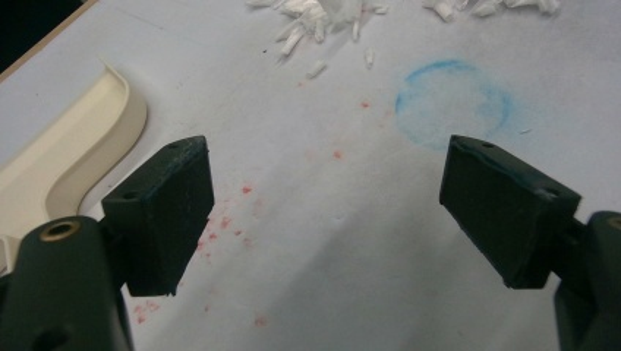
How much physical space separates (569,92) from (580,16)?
0.04 metres

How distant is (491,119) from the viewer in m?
0.13

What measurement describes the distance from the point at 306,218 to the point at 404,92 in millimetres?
74

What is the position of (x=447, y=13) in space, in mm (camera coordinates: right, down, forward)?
(70, -83, 162)

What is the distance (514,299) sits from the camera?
0.318 feet

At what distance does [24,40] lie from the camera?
1.32 meters

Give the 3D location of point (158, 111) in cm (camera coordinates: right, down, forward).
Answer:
(-9.8, -4.2, 20.5)

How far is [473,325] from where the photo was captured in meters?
0.10

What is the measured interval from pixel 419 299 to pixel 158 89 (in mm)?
206

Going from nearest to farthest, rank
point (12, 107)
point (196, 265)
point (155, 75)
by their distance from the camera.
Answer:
point (196, 265) → point (155, 75) → point (12, 107)

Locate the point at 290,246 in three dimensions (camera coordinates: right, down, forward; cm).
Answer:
(-0.8, 2.9, 13.0)

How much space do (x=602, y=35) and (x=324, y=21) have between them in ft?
0.43

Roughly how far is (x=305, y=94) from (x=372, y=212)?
0.254ft

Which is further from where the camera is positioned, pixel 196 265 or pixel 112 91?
pixel 112 91

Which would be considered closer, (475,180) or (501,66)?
(475,180)

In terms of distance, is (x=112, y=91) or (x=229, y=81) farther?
(x=112, y=91)

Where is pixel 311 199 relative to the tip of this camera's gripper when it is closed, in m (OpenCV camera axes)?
(-0.004, 0.015, 0.030)

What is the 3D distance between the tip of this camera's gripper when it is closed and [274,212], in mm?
44

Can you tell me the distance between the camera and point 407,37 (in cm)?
16.5

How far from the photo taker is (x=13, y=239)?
16.4 centimetres

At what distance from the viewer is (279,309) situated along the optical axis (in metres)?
0.12

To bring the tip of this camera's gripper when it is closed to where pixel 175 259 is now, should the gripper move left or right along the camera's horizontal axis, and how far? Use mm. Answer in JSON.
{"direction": "left", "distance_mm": 39}

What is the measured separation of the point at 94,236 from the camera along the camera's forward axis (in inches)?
2.60

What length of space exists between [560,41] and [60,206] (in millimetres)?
256

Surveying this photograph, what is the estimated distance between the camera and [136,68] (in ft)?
0.80

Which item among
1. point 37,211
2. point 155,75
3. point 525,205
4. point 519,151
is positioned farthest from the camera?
point 155,75

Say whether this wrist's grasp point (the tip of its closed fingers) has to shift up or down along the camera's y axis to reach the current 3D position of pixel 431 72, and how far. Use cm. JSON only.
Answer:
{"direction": "up", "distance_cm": 4.4}
